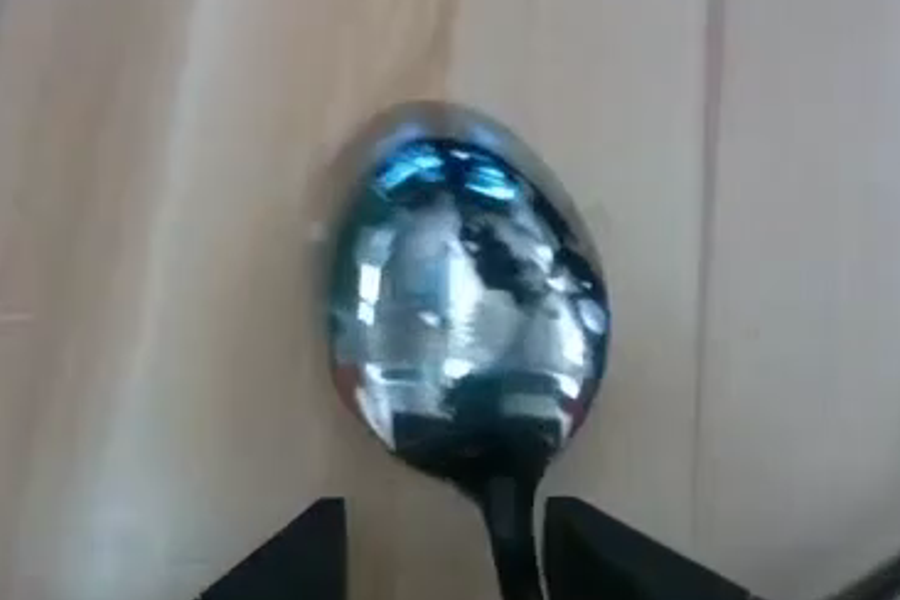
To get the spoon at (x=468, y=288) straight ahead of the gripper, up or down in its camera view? up
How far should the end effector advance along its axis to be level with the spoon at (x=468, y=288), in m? 0.006
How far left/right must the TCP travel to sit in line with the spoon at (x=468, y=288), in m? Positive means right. 0.002
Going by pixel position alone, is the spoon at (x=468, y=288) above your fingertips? yes
